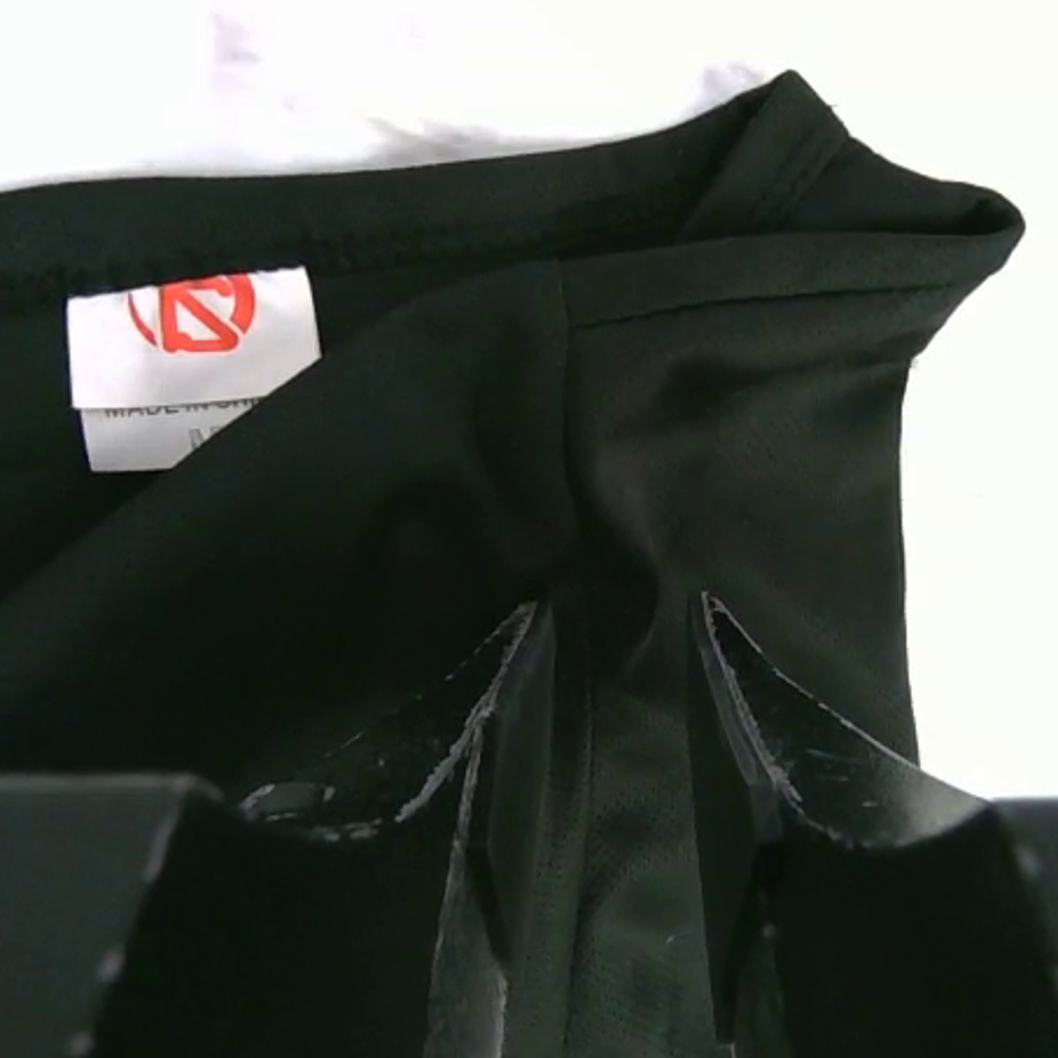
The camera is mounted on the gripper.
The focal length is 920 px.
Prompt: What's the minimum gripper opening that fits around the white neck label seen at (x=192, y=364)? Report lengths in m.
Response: ~0.022m.

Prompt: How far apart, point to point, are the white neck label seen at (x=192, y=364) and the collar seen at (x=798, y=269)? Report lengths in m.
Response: ~0.095m.

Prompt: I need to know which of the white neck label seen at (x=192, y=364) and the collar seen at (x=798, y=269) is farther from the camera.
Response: The collar.

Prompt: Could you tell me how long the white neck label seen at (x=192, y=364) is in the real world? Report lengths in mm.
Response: ~33mm.

